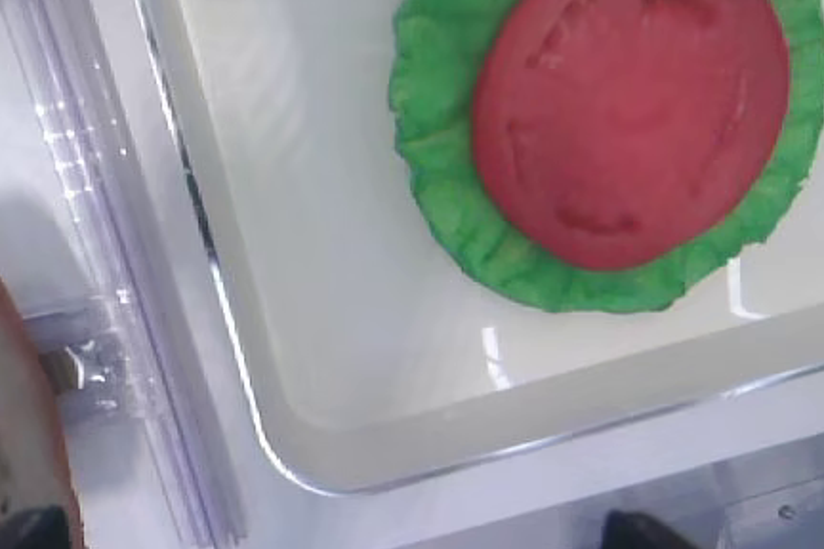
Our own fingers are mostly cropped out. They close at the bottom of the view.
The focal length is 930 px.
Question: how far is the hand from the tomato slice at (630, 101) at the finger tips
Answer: Something like 163 mm.

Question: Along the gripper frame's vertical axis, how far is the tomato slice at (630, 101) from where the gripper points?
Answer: Move the gripper 38 mm up.

